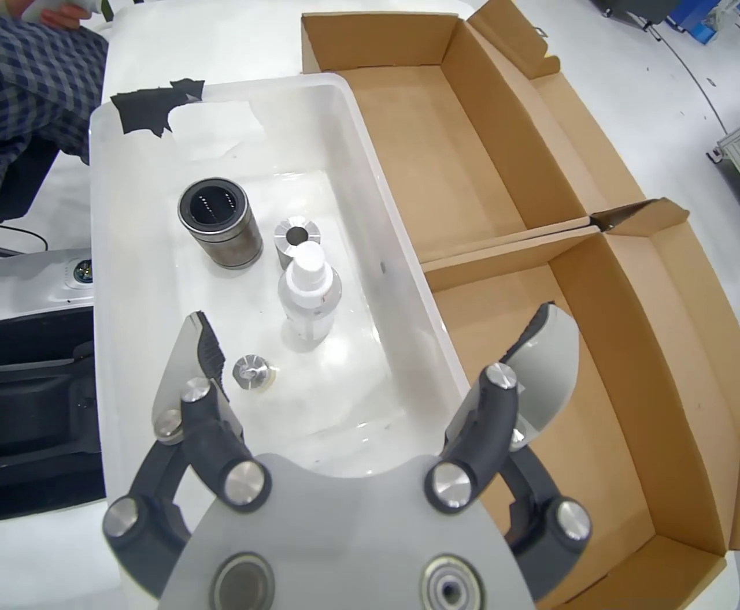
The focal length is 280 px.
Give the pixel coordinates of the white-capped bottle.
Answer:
[309,296]

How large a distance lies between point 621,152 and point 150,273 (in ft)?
7.150

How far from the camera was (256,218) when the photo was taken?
282 millimetres

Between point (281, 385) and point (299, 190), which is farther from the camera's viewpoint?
point (299, 190)

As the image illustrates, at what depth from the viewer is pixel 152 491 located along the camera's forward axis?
70 mm

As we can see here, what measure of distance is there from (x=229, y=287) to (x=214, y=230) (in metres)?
0.072

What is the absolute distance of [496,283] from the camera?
29.3 cm

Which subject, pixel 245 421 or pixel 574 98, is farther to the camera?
pixel 574 98

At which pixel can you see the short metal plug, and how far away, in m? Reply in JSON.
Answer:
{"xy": [252, 369], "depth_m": 0.194}

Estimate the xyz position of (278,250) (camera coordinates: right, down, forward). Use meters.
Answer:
(-0.066, -0.035, 0.225)

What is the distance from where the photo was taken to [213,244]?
213 mm

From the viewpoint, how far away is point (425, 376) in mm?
200

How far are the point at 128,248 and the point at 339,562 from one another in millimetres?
248

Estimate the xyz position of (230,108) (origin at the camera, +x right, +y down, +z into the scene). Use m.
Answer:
(-0.104, -0.150, 0.218)

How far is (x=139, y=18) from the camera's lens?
0.349 meters

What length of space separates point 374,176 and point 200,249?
0.593 ft

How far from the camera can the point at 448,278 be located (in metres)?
0.248

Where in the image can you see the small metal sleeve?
(296, 240)

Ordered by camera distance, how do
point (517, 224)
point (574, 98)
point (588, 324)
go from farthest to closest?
point (574, 98) → point (517, 224) → point (588, 324)

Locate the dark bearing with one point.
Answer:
(221, 222)

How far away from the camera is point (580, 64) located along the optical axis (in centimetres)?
163.1
